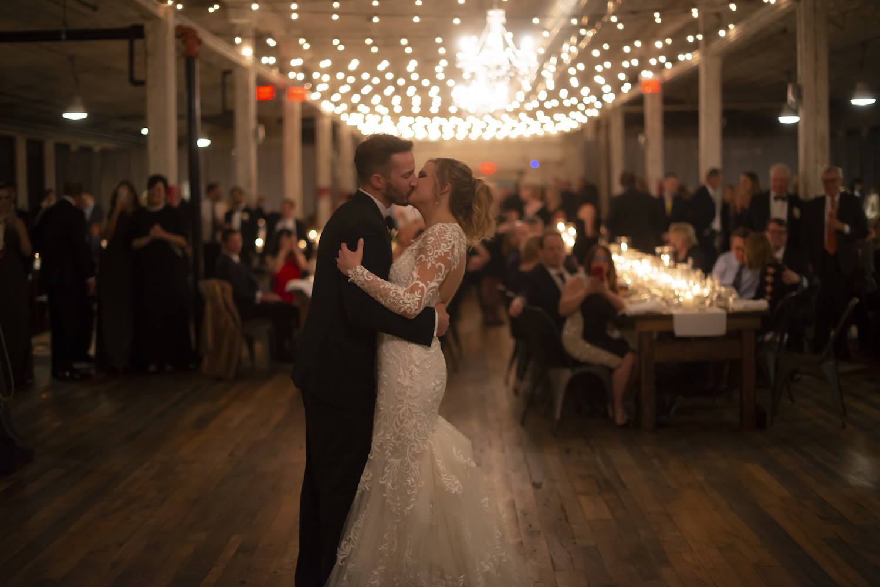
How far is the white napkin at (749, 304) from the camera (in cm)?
480.1
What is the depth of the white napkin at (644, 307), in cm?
479.7
